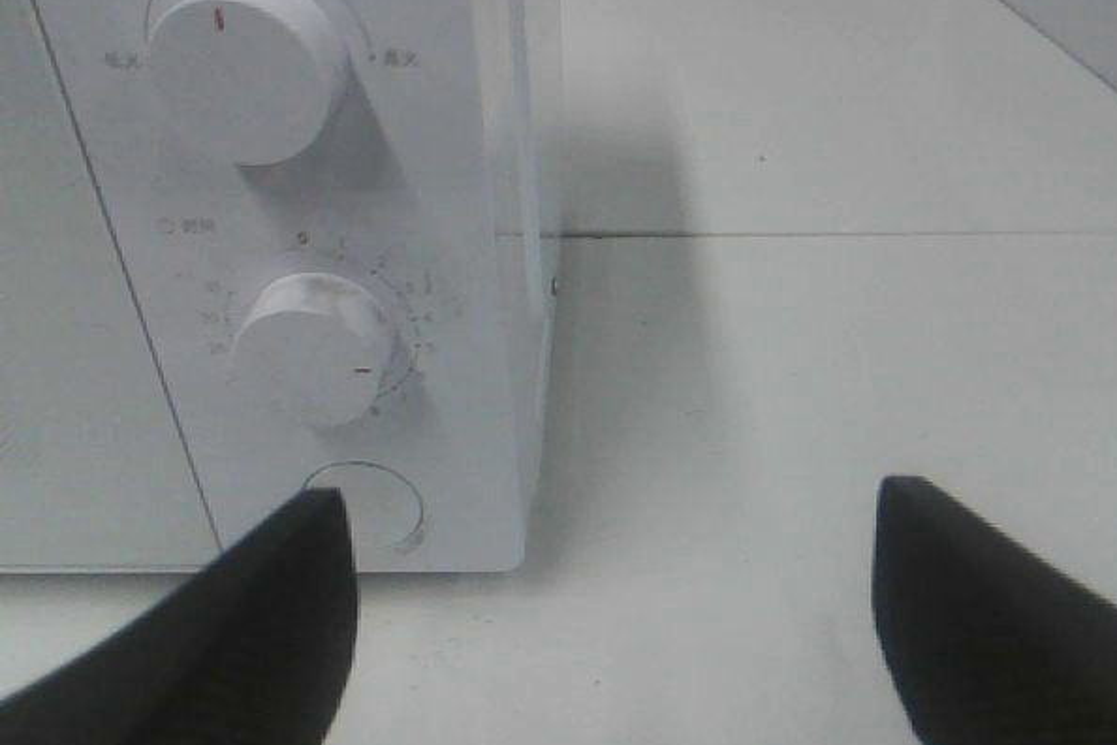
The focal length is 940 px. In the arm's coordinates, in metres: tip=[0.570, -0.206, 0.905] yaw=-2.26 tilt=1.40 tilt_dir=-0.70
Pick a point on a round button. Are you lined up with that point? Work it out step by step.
Round button: pixel (249, 59)
Where the gripper would land, going straight down: below the image
Error right in the image: about -0.072 m
Error up in the image: about 0.101 m
Image right, in the arm's axes = (cos(yaw), sin(yaw)) = (cos(-2.26), sin(-2.26)) = (-0.636, -0.772)
Image up, in the arm's axes = (-sin(yaw), cos(yaw)) = (0.772, -0.636)
Move = error right * image right + error up * image up = -0.072 * (-0.636, -0.772) + 0.101 * (0.772, -0.636) = (0.124, -0.009) m
Target = tip + move = (0.570, -0.206) + (0.124, -0.009) = (0.694, -0.215) m
Length of the move = sqrt(0.124^2 + (-0.009)^2) = 0.124 m
Lined up (within 0.02 m)? 0.124 >= 0.02, so no
